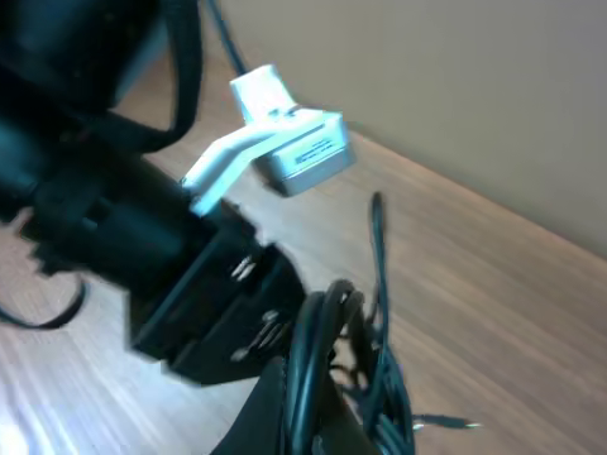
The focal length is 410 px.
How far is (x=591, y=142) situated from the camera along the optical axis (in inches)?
18.07

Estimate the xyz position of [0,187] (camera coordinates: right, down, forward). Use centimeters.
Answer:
(-10.6, -1.4, 14.0)

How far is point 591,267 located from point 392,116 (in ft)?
1.122

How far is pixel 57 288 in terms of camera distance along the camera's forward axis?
57.8 centimetres

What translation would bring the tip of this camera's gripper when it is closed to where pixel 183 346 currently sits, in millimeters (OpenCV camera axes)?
(-46, 12, 66)

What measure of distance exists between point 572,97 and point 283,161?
41.0cm

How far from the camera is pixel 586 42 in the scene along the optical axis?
395 mm

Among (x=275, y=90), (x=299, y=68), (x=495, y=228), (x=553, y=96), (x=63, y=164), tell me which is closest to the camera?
(x=63, y=164)

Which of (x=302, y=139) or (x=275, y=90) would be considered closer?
(x=302, y=139)

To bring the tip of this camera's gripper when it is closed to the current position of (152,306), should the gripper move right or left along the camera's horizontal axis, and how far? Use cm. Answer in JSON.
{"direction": "left", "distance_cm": 5.8}

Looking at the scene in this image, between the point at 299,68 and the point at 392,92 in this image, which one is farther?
the point at 299,68

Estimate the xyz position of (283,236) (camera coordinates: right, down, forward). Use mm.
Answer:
(-29, 14, 598)

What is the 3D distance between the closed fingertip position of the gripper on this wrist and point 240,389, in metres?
0.424

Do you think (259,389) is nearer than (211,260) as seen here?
Yes

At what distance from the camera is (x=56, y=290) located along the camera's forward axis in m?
0.577

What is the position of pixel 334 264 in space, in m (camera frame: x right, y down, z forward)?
(0.042, 0.051, 0.566)

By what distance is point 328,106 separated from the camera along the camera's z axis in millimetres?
728

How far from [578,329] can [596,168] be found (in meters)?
0.191

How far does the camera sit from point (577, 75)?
1.378ft

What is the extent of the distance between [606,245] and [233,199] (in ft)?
1.714

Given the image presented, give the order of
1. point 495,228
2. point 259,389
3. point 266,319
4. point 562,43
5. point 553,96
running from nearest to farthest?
point 259,389, point 266,319, point 562,43, point 553,96, point 495,228

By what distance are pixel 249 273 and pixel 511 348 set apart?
1.421ft

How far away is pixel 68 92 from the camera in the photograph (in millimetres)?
140

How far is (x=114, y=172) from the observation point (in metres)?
0.156

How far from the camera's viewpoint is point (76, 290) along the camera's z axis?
56.4 centimetres

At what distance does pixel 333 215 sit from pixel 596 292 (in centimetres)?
35.2

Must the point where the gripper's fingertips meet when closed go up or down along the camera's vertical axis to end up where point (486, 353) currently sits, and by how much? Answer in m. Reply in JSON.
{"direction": "down", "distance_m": 0.114}
